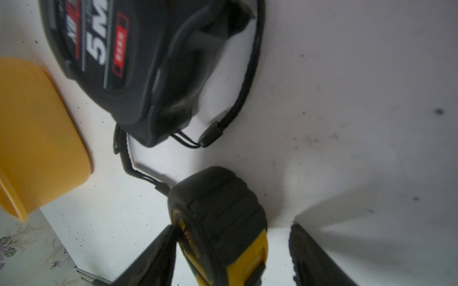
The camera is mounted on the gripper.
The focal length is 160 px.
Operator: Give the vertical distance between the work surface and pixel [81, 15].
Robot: 1.6 inches
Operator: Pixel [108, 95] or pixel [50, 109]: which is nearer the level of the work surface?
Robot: Pixel [50, 109]
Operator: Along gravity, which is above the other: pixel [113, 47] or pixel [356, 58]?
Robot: Pixel [113, 47]
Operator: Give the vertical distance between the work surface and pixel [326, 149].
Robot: 0.0 inches
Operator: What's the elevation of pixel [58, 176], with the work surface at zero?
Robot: 1.3 inches
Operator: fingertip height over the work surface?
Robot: 0.7 inches
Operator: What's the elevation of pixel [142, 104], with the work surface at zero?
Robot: 1.5 inches
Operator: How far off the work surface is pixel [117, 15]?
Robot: 1.5 inches
